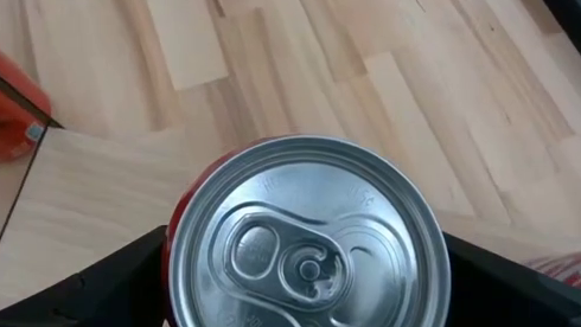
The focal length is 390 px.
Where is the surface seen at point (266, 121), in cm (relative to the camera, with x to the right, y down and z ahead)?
(-1.7, -2.9, 26.8)

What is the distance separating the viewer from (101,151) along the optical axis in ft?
0.688

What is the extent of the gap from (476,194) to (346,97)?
10.7 cm

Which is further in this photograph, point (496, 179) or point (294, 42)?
point (294, 42)

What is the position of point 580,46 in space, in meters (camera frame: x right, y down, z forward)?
(0.215, -0.087, 0.303)

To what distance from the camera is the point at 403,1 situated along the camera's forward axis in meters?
0.310

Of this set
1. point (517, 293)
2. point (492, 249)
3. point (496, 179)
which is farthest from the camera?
point (496, 179)

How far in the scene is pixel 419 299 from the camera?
7.9 cm

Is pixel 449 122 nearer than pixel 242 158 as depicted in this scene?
No

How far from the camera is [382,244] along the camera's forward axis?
82mm

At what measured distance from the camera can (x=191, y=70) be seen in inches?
10.95

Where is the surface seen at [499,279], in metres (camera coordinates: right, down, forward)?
(0.039, 0.021, 0.073)

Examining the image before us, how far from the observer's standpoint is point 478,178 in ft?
0.866

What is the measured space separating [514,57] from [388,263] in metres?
0.280

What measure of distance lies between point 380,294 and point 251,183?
3.5cm

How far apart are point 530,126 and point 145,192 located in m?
0.261

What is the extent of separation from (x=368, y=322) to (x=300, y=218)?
25 mm

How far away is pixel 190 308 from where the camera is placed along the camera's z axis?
0.238 feet

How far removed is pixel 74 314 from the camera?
57 mm

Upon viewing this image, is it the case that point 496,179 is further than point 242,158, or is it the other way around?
point 496,179

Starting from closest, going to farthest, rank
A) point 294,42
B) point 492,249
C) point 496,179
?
point 492,249 < point 496,179 < point 294,42

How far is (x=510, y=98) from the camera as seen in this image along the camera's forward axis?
28.6 centimetres

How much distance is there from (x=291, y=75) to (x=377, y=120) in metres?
0.069
